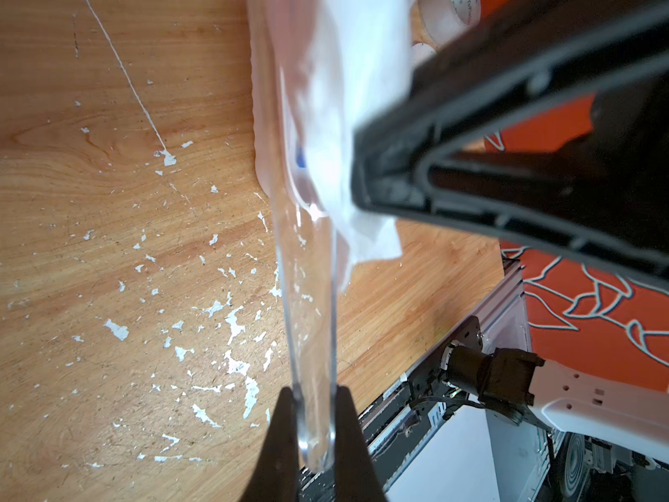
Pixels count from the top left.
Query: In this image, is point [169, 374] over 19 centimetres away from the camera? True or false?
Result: True.
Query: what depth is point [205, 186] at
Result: ~25.7 centimetres.
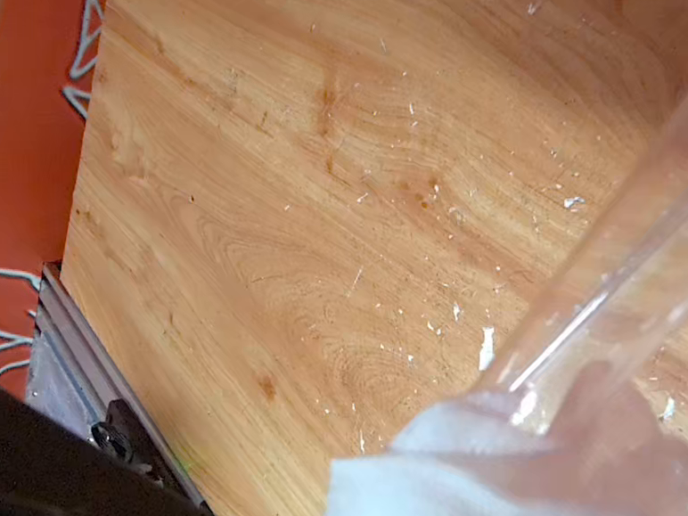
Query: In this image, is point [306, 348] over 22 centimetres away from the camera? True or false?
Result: True.
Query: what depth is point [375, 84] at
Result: ~33.0 centimetres.
